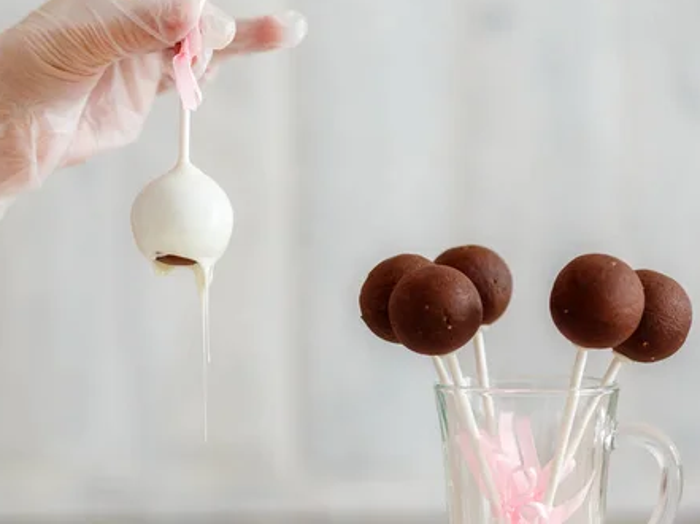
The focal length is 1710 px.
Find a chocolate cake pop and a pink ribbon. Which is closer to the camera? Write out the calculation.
Chocolate cake pop: at (589, 324), depth ≈ 66.8 cm
Pink ribbon: at (188, 70), depth ≈ 76.8 cm
Compare the depths: 66.8 < 76.8
Answer: chocolate cake pop
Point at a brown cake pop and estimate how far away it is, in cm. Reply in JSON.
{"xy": [435, 310], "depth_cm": 66.5}
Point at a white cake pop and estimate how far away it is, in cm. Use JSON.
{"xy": [183, 218], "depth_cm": 73.1}
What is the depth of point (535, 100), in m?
1.10
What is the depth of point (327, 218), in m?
1.10
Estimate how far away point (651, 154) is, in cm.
110.4
